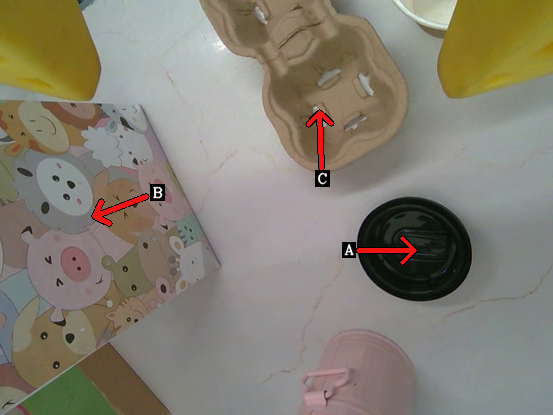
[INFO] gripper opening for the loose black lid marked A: 8.9 cm
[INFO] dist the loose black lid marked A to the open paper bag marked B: 27.1 cm
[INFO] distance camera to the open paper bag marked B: 27.8 cm
